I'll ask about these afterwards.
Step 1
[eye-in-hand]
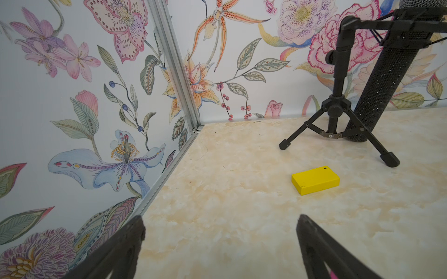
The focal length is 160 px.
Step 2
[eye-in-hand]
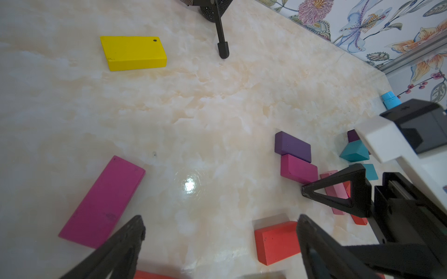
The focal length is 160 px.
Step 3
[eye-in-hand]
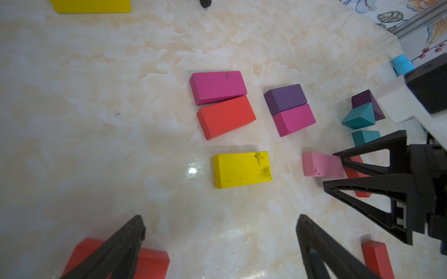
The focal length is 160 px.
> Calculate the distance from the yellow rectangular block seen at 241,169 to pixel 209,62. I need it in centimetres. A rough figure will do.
approx. 12 cm
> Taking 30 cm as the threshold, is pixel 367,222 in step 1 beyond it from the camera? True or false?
false
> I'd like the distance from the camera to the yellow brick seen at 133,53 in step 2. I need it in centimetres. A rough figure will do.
approx. 17 cm
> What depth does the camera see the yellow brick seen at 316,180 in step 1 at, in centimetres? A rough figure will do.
approx. 24 cm
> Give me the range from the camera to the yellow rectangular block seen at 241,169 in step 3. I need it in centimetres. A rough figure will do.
approx. 15 cm
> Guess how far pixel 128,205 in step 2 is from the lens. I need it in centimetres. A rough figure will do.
approx. 14 cm
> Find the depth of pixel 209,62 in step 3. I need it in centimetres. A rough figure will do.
approx. 19 cm
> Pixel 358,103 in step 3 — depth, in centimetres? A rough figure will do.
approx. 29 cm
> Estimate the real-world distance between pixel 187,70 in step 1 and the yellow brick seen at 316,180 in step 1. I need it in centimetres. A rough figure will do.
approx. 46 cm
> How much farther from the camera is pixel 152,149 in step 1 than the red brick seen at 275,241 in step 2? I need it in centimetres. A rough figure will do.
25 cm
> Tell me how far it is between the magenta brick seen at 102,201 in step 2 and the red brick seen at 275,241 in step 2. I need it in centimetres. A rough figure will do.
approx. 17 cm
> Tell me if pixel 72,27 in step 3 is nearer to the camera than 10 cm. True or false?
false
